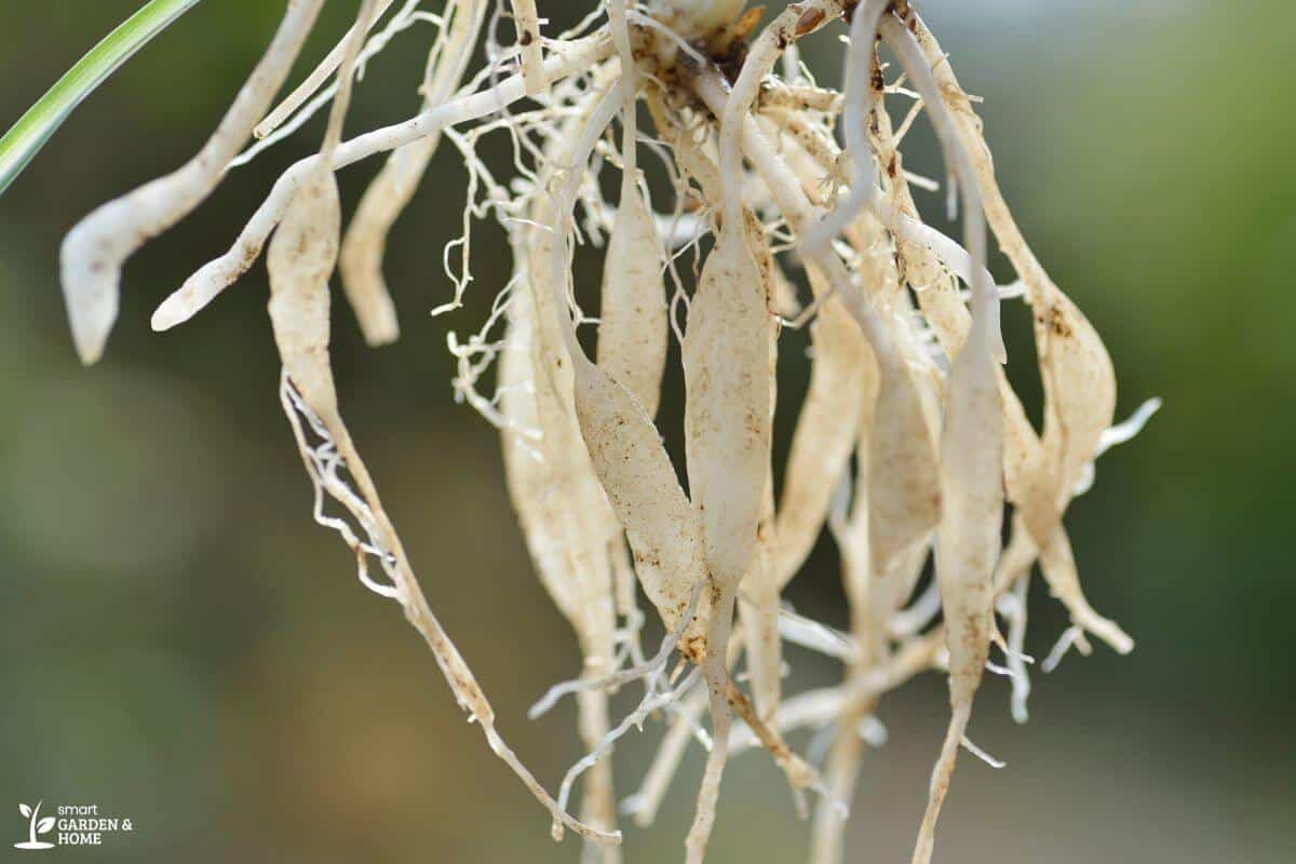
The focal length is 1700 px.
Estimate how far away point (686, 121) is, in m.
0.257
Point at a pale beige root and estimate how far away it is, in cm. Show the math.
Position in the image: (727, 421)
Edges: (694, 862), (785, 13)
Size in pixels = √((785 − 694)² + (862 − 13)²) = 854 px
Real size ≈ 12.0 cm
Depth = focal length × real size ÷ size in pixels = 1700 × 12.0 ÷ 854 = 23.9 cm
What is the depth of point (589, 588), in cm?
28.0
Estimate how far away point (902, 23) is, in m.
0.236
